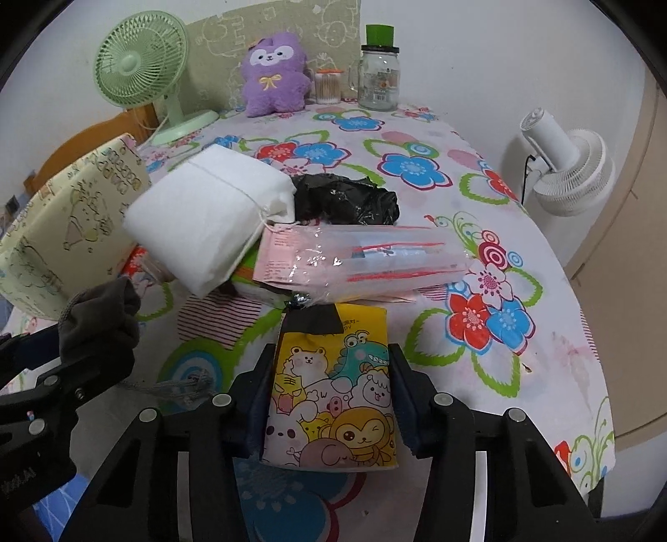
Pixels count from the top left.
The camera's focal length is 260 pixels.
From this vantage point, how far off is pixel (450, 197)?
0.217 m.

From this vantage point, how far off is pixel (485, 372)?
0.119 m.

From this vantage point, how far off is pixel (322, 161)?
0.262 m.

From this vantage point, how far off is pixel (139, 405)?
0.109 m.

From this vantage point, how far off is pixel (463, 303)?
0.147 m.

